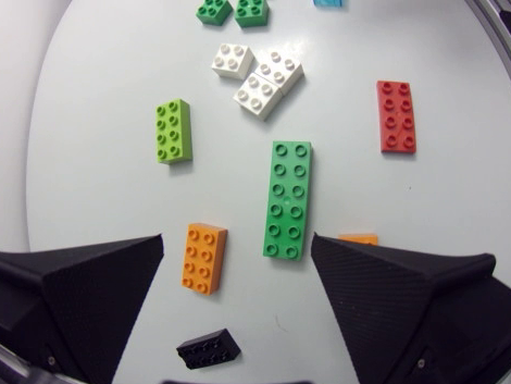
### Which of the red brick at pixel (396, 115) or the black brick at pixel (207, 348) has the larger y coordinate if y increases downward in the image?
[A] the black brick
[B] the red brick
A

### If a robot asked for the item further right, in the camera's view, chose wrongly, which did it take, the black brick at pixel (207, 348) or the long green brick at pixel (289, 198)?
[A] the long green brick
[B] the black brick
B

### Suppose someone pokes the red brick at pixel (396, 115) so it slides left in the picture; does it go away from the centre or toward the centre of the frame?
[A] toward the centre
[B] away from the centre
A

